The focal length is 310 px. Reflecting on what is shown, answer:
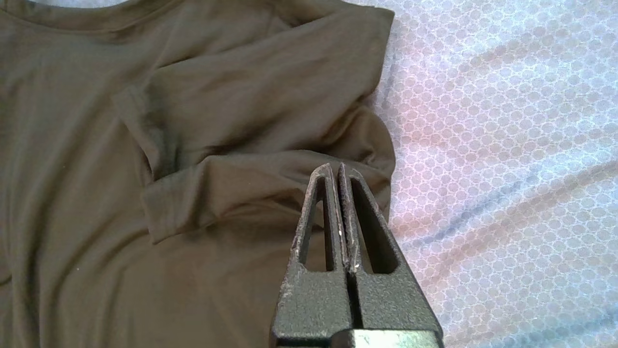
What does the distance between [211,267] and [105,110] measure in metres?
0.170

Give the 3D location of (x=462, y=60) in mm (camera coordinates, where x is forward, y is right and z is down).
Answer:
(211, 103, -79)

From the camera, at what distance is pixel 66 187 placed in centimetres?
29.1

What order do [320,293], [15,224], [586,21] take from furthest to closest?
1. [15,224]
2. [586,21]
3. [320,293]

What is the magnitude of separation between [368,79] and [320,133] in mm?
46

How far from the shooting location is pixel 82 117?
0.282 metres

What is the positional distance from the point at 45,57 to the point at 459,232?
39.4 centimetres

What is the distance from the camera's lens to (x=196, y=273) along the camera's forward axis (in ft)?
0.872

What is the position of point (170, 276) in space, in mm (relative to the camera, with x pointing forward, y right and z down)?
(274, -124, 88)

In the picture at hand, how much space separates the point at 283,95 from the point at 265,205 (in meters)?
0.082

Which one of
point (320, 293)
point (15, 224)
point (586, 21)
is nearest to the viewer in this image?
point (320, 293)

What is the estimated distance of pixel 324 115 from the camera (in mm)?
207

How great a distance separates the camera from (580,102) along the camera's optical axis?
195mm

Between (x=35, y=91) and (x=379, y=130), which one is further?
(x=35, y=91)

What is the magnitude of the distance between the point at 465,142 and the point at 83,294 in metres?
0.362

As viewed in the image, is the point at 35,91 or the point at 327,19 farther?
the point at 35,91

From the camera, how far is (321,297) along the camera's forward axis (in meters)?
0.072

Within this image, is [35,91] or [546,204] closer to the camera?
[546,204]

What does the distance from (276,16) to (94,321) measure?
1.054 feet

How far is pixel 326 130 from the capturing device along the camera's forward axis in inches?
8.14

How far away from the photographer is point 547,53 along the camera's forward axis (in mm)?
199

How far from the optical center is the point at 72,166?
0.288m

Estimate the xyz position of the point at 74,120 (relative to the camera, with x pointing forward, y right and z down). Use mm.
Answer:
(285, -219, -52)
